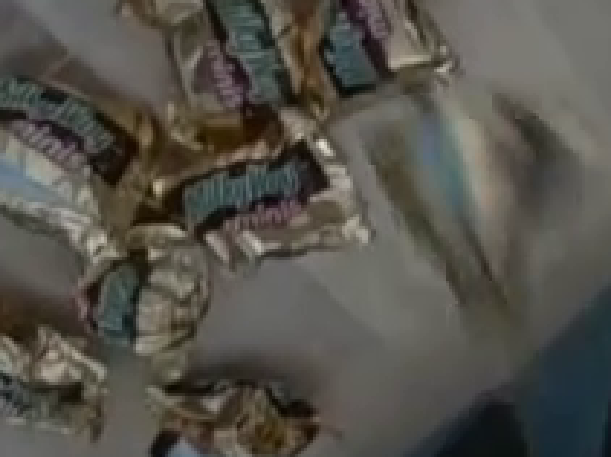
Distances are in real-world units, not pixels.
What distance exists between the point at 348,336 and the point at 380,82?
7.8 centimetres

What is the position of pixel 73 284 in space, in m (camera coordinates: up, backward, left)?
(-0.015, -0.252, 0.058)

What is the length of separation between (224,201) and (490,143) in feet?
0.233

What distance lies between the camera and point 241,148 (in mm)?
225

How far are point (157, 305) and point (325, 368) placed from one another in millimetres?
54

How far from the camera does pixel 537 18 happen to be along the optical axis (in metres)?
0.231

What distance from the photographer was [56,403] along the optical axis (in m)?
0.247

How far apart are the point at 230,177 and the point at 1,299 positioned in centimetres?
7.2

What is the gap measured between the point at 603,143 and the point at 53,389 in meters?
0.154

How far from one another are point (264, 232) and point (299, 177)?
0.016 metres

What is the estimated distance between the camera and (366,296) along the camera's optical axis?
0.259m

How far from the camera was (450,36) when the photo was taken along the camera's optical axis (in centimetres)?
23.2

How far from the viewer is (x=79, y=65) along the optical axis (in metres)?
0.232

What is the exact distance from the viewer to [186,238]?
0.235 m

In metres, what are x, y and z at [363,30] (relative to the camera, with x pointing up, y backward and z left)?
(0.044, -0.211, -0.013)

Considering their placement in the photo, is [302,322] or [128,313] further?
[302,322]

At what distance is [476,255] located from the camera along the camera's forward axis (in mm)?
256

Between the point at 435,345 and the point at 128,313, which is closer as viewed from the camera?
the point at 128,313

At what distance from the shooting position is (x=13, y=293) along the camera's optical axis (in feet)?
0.830

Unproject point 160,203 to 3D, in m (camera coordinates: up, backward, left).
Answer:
(0.005, -0.229, 0.033)
